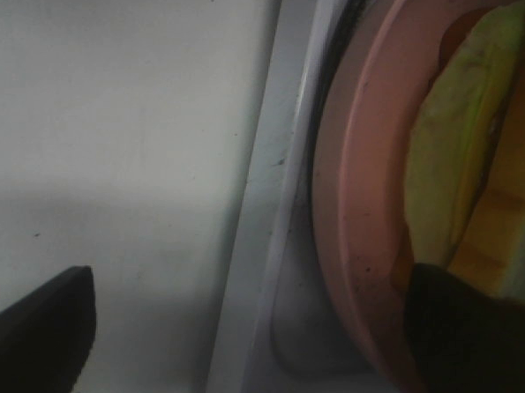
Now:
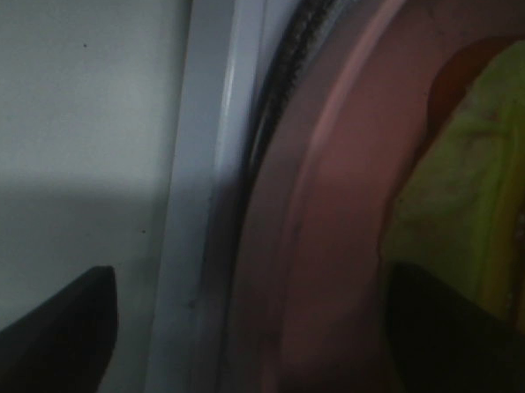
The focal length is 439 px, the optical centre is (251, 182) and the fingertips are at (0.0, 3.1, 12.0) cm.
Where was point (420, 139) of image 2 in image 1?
[434, 71]
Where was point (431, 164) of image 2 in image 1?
[442, 82]
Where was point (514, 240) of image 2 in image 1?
[488, 135]
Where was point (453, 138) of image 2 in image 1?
[456, 65]
